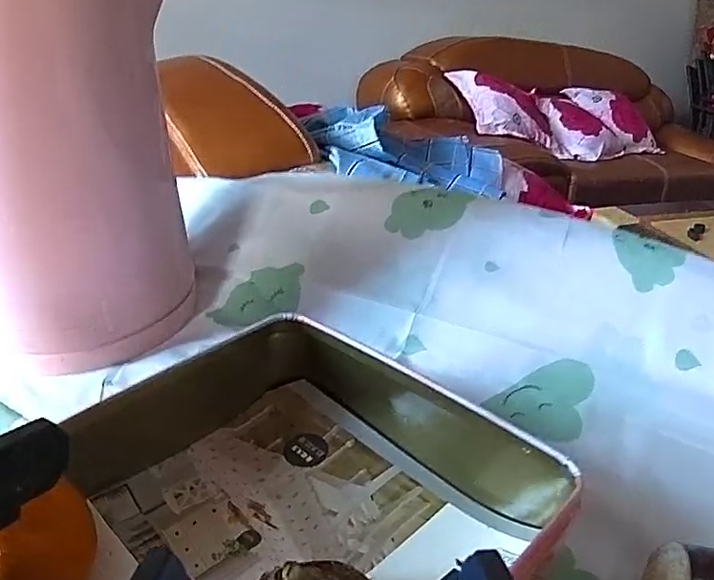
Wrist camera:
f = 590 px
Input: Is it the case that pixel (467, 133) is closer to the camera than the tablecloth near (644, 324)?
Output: no
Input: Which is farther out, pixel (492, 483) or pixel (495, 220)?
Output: pixel (495, 220)
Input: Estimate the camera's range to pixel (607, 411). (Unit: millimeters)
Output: 271 millimeters
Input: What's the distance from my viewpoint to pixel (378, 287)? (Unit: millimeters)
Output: 342 millimeters
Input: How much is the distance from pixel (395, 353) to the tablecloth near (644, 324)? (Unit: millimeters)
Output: 138 millimeters
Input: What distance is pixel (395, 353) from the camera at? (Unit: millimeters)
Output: 316 millimeters
